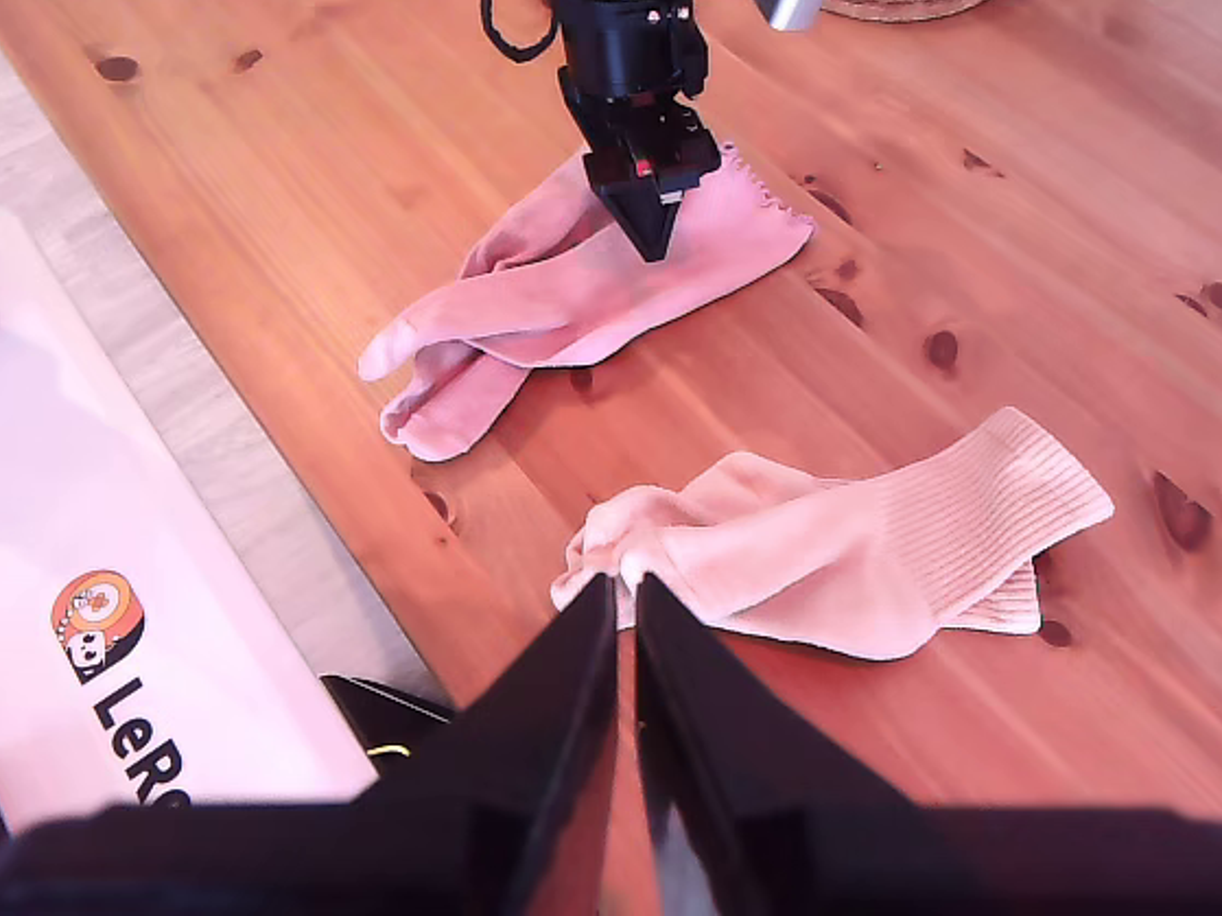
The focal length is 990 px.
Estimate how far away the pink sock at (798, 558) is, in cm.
41.3
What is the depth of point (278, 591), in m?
1.26
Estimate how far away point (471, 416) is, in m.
0.48
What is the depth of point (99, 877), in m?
0.05
